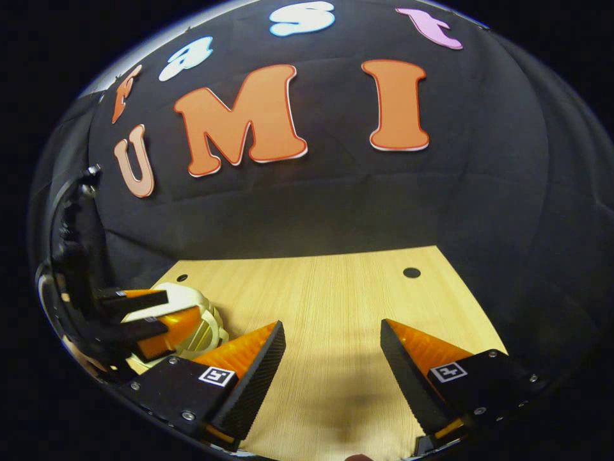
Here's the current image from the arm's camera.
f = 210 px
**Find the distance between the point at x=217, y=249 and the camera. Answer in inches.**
around 28.0 in

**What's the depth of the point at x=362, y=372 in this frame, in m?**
around 0.289 m

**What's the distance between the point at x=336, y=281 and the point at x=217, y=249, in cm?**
around 45.2 cm

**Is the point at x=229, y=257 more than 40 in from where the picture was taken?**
no

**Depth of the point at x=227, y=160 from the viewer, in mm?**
around 501 mm

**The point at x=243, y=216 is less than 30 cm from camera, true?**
no

